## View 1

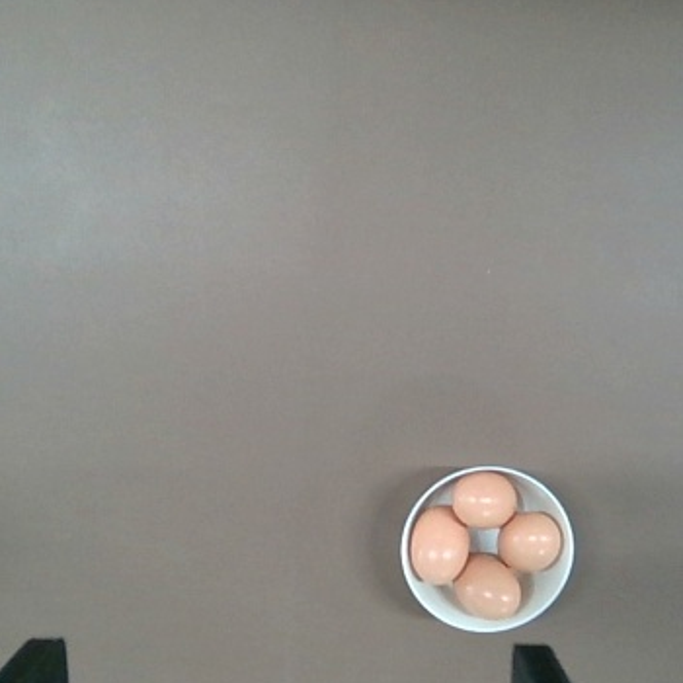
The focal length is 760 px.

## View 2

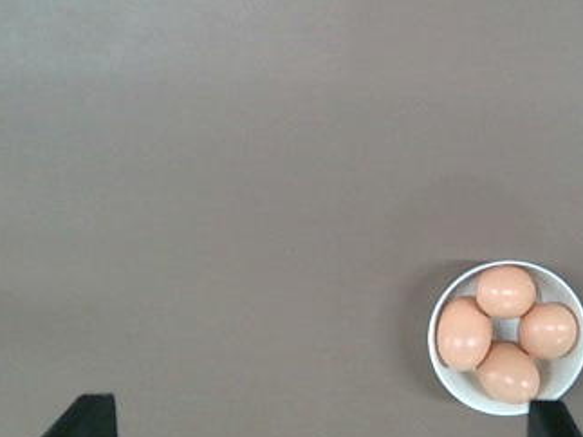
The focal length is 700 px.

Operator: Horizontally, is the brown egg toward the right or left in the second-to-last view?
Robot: Right
